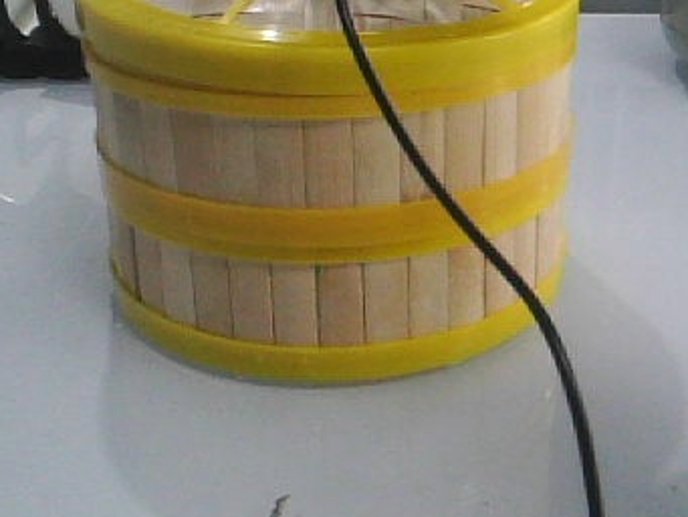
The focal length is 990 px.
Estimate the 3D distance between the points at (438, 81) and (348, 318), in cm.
9.9
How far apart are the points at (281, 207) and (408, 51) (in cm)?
7.5
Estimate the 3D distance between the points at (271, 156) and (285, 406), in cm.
10.2
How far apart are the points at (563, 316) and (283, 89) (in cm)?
17.9
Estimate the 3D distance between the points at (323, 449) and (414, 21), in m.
0.163
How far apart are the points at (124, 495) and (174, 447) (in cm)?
3.0
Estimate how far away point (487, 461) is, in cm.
36.2
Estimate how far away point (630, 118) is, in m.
0.695
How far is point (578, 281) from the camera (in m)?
0.483
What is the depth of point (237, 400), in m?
0.398
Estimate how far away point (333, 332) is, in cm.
39.1
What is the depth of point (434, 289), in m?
0.395
